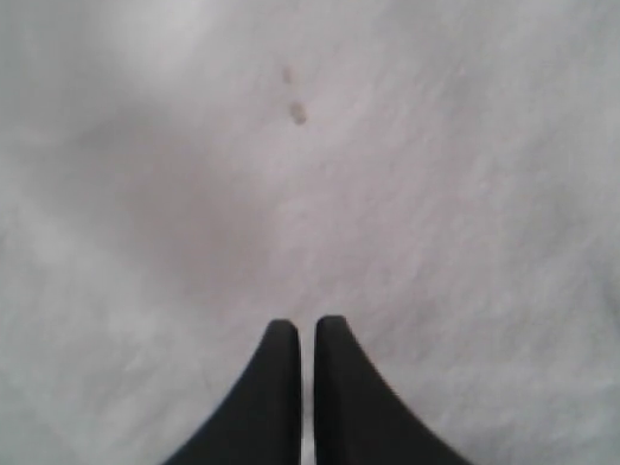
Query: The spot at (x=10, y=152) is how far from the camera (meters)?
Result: About 0.141 meters.
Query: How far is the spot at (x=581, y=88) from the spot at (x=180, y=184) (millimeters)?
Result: About 86 millimeters.
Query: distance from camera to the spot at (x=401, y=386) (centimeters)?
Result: About 13.3 centimeters.
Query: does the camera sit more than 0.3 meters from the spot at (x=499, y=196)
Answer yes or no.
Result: No.
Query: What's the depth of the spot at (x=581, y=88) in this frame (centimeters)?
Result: About 11.1 centimeters.
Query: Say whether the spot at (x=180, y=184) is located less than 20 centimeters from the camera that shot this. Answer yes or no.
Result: Yes.
